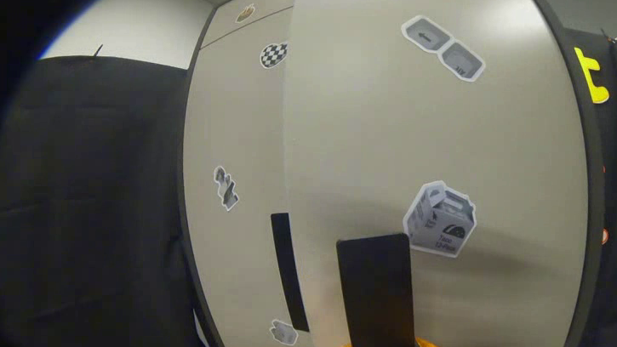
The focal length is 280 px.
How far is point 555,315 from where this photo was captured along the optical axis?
0.14 metres

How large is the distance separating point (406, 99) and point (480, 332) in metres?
0.23

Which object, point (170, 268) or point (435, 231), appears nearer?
point (435, 231)

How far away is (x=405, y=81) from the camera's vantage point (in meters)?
0.20

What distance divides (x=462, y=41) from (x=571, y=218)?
0.677ft

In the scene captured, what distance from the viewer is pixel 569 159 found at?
6.20 inches

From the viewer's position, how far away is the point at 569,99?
163 mm

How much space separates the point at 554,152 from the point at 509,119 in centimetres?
5.4

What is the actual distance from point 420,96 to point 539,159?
115mm

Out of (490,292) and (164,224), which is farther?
(164,224)

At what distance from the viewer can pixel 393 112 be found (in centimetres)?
20.0

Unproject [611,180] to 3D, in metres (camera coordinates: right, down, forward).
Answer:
(0.894, -0.046, 0.448)

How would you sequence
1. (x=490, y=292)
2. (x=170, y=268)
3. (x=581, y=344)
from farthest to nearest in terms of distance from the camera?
(x=170, y=268) > (x=581, y=344) > (x=490, y=292)

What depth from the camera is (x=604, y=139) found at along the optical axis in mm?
473

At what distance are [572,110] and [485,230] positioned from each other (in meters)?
0.17

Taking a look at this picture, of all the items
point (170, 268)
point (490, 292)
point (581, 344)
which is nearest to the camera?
point (490, 292)

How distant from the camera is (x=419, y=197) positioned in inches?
7.29

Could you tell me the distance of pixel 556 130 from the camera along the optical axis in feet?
0.54

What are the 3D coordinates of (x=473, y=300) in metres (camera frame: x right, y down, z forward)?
(0.127, 0.113, 0.164)

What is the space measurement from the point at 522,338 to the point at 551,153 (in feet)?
0.65

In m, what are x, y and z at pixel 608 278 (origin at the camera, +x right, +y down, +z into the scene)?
(0.920, 0.326, 0.394)

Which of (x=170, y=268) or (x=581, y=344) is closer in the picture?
(x=581, y=344)

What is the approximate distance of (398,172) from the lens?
0.19 meters
